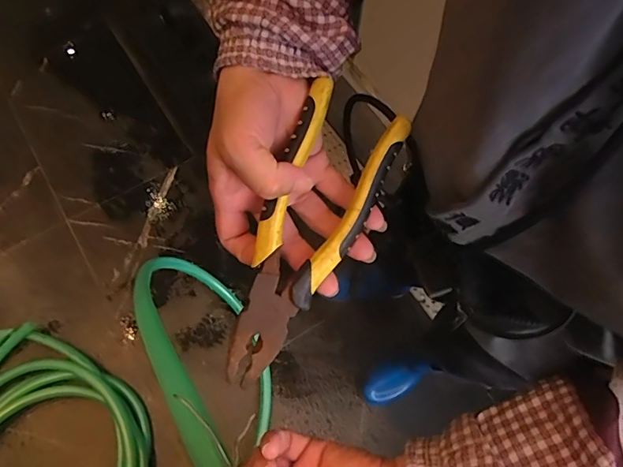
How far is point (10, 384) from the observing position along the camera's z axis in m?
1.041

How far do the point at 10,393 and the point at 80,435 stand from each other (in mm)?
182

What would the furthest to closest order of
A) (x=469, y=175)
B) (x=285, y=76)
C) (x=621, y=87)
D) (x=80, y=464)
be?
1. (x=80, y=464)
2. (x=285, y=76)
3. (x=469, y=175)
4. (x=621, y=87)

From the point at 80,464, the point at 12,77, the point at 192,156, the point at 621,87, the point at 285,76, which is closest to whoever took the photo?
the point at 621,87

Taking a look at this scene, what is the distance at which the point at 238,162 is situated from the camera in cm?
25.2

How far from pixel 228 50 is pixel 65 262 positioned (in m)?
1.146

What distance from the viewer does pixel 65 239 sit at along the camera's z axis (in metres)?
1.246

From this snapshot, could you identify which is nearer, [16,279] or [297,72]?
[297,72]

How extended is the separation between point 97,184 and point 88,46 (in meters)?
0.653

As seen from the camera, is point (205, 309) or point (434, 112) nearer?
point (434, 112)

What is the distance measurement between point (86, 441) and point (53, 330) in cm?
27.7

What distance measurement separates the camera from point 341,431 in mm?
1047

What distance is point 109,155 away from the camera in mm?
1354

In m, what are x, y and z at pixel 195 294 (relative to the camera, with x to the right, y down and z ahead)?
(-0.298, 0.158, 1.202)

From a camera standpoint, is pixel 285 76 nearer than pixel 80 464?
Yes

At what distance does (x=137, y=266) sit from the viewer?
1220mm

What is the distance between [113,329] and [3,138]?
893 mm

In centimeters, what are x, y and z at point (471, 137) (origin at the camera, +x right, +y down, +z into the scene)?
(7.7, -4.6, 22.4)

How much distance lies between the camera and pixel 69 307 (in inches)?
46.58

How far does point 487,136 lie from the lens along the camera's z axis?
21.6cm

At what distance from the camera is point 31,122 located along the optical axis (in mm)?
1404

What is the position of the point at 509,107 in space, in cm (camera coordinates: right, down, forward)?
(8.5, -5.4, 20.1)

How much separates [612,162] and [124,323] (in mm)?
1141
